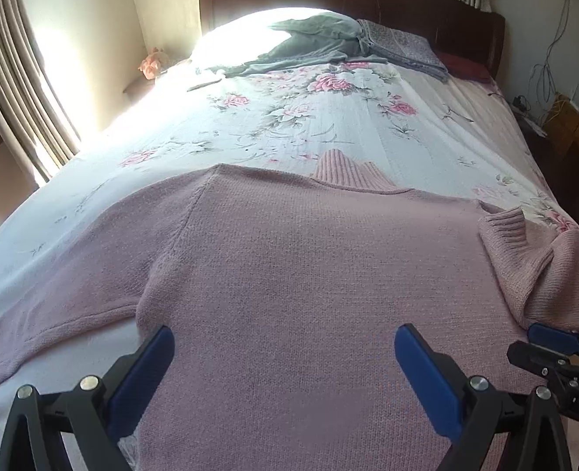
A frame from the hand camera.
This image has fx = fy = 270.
Looking at this photo, is the surface at (353, 198) or the surface at (231, 319) farther from where the picture was taken? Reply in plain English.
Answer: The surface at (353, 198), by depth.
Where along the depth axis is the surface at (261, 448), counting from the camera? Reply in plain English.
Answer: The camera is 0.141 m from the surface at (261, 448).
In three-dimensional space, how far apart are the surface at (353, 198) and the surface at (358, 252)? Reply in plain English.
Answer: Just about 0.119 m.
